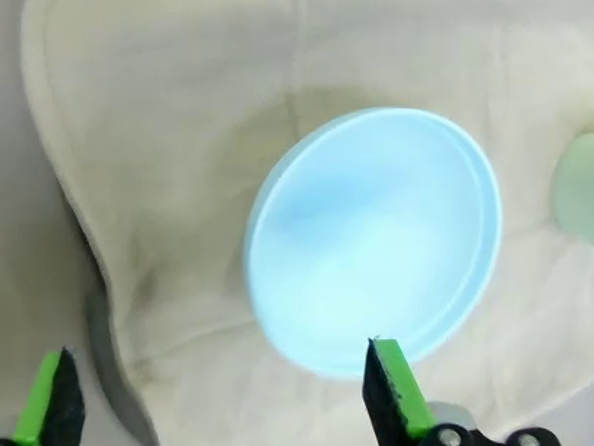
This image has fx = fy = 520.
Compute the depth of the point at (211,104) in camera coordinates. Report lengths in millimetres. ~205mm
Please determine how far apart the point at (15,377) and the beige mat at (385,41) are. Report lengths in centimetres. ~23.8cm
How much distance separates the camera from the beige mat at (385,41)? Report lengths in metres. ~0.223m
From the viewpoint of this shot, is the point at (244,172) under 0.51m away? yes
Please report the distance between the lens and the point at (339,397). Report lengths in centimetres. ~28.5cm
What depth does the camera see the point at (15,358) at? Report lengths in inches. ~8.7in
